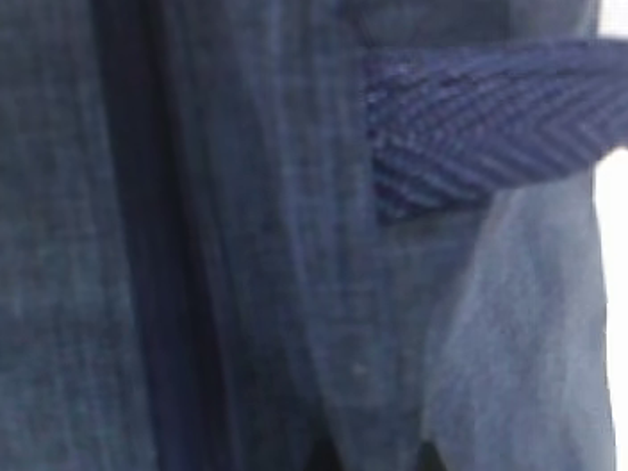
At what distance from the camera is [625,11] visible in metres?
0.276

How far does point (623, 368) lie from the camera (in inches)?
11.86

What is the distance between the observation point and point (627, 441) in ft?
1.007

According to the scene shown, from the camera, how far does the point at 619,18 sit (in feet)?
0.908
